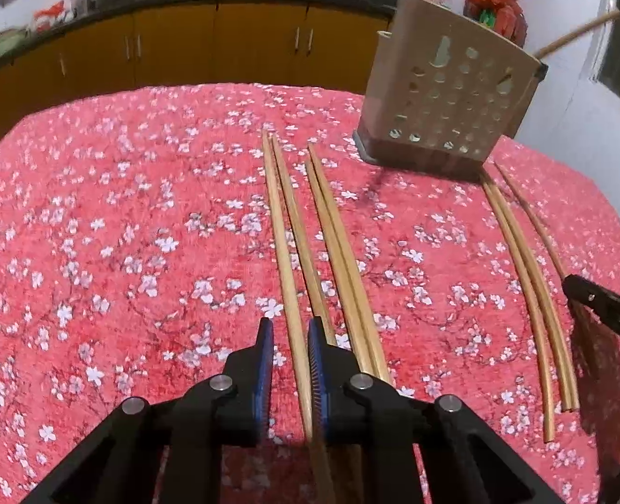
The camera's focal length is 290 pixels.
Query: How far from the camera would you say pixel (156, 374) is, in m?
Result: Approximately 0.106 metres.
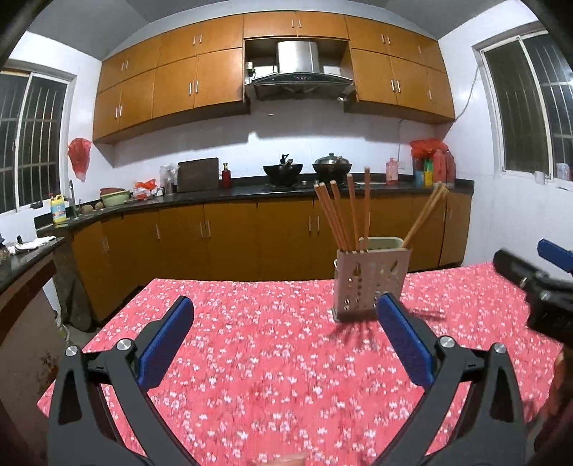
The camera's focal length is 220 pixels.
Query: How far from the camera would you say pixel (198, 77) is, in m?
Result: Approximately 1.379 metres.
